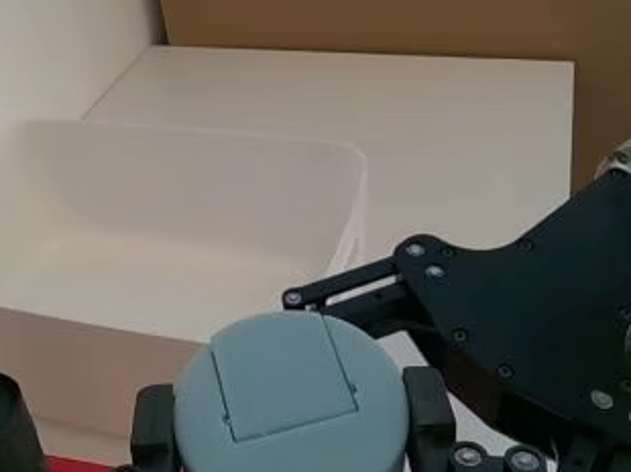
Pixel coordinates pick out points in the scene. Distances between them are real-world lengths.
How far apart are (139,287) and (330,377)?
1.531 feet

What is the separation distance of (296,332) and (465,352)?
0.201ft

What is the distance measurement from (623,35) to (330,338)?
746mm

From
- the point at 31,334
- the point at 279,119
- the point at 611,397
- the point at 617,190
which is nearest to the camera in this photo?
the point at 611,397

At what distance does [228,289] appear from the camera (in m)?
0.615

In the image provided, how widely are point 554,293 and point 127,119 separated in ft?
2.201

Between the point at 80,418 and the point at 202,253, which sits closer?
the point at 80,418

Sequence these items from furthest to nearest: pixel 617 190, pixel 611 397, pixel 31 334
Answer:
pixel 31 334
pixel 617 190
pixel 611 397

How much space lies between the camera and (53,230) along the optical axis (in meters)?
0.663

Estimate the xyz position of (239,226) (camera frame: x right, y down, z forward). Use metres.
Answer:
(-0.060, -0.008, 0.623)

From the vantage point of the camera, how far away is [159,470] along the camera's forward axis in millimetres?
169

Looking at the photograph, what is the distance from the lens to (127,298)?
0.616 meters

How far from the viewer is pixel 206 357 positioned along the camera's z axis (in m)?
0.182

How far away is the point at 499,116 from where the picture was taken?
78.5cm

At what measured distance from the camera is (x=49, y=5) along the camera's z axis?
75.8cm

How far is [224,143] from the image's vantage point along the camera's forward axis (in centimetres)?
57.8

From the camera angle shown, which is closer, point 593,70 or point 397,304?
point 397,304

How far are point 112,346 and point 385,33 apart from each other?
0.559 meters

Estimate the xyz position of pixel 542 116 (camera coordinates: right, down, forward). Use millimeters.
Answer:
(217, -115, 780)

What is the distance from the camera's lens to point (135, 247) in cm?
65.2

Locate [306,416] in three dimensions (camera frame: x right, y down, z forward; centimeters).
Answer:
(-0.2, 3.8, 17.5)

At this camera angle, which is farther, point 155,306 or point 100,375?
point 155,306

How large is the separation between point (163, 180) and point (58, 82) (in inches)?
10.10
